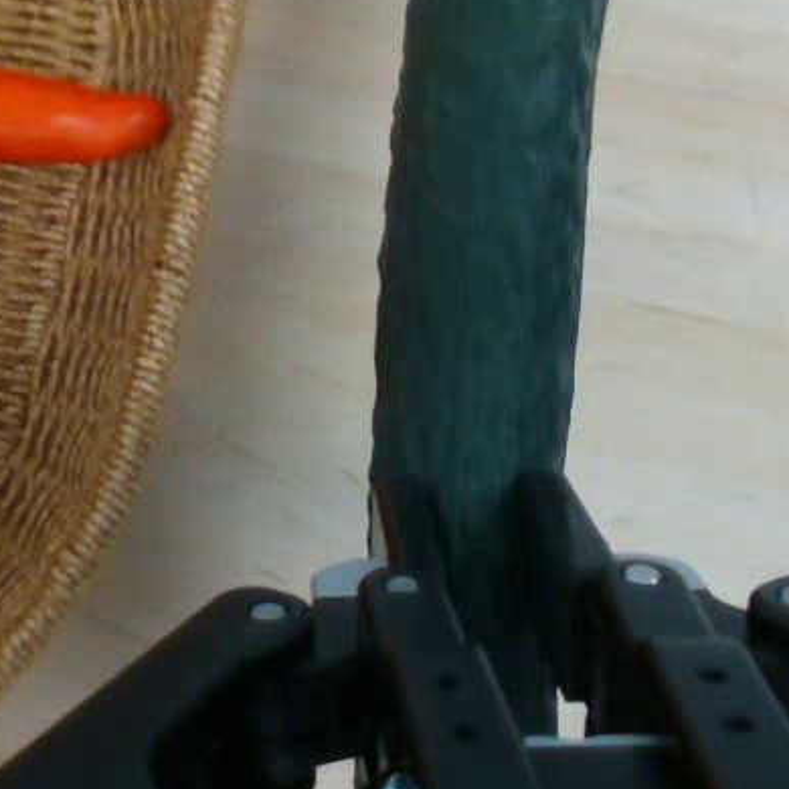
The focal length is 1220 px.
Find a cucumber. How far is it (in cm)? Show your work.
Position in the image: (490, 144)
Edge pixels: (379, 314), (576, 329)
Size in pixels = sqrt((576 - 379)**2 + (329 - 314)**2) = 198 px
Actual size ~ 3.2 cm
Distance = focal length * actual size / size in pixels = 1220 * 3.2 / 198 = 19.7 cm
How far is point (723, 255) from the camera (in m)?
0.381
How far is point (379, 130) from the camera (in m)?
0.387
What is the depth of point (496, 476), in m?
0.193
